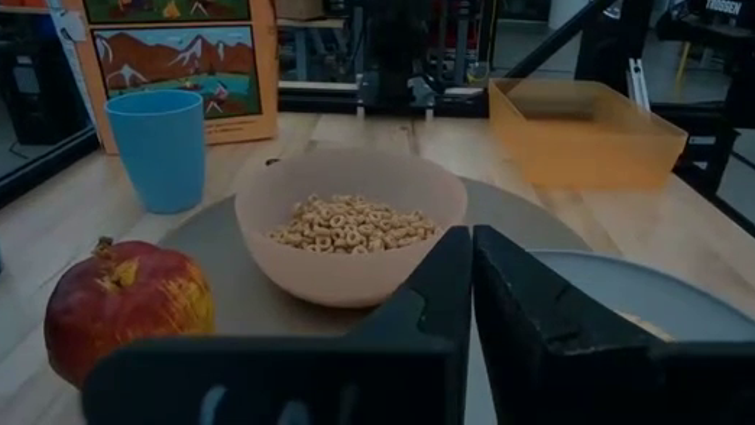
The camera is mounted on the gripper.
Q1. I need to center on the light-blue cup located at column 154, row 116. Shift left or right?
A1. left

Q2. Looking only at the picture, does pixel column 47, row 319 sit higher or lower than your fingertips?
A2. lower

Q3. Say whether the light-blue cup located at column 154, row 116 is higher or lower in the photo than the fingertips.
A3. higher

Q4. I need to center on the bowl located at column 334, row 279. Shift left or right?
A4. left

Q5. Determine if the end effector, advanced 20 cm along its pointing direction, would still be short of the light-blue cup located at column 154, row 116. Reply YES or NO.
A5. YES

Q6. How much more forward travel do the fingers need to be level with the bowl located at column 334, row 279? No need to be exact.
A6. 6 in

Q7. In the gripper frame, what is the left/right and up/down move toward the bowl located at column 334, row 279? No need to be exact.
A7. 3 in to the left, 4 in down

